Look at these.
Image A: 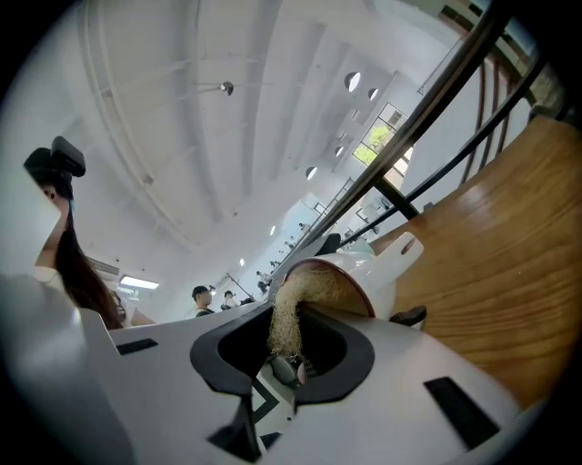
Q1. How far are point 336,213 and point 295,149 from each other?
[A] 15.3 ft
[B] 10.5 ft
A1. A

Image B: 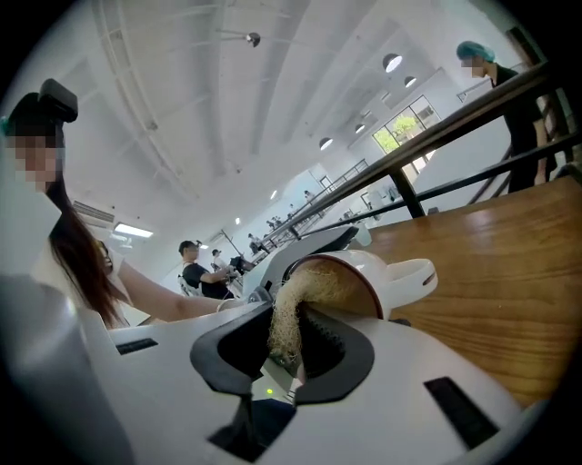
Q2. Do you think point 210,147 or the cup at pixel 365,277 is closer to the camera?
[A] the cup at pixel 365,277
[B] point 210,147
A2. A

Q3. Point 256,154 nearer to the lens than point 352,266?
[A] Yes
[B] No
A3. B

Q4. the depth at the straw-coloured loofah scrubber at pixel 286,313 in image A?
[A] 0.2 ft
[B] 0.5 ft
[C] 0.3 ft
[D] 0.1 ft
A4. C

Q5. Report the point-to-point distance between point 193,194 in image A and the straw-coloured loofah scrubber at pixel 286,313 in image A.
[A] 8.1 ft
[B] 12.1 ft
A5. B

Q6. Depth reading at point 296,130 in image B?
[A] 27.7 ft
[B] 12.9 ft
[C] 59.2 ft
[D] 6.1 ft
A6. B

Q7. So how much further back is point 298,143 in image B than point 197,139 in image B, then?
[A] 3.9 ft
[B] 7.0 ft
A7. B

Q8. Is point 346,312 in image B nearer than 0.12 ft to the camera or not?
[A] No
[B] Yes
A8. A

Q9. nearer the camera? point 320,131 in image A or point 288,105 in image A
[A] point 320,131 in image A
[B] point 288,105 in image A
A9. B

